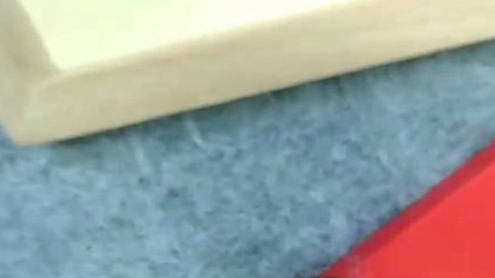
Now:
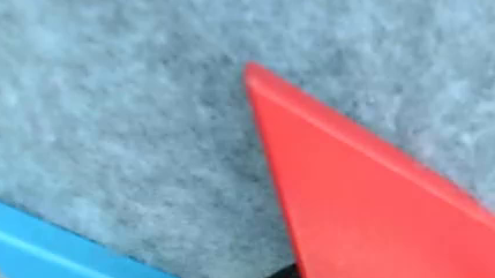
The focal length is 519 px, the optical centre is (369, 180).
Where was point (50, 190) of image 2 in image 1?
out of view
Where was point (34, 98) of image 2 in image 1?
out of view
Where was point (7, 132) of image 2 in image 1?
out of view
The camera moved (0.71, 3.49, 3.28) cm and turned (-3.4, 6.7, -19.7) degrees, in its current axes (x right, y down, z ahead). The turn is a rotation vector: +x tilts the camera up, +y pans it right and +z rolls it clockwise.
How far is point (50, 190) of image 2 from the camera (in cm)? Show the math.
Same point in image 1: out of view, so can't triangulate
Depth by eye: about 10.9 cm
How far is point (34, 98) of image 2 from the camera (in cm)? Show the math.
Same point in image 1: out of view, so can't triangulate
Depth by eye: about 9.5 cm
